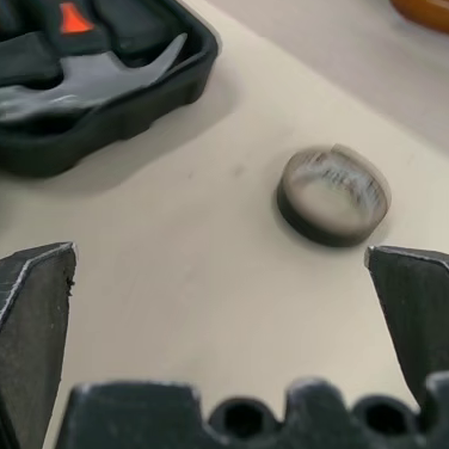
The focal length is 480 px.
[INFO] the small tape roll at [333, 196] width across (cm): 5.1
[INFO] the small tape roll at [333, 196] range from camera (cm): 22.2
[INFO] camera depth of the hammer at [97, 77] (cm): 22.3
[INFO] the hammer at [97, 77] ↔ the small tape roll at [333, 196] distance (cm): 12.4
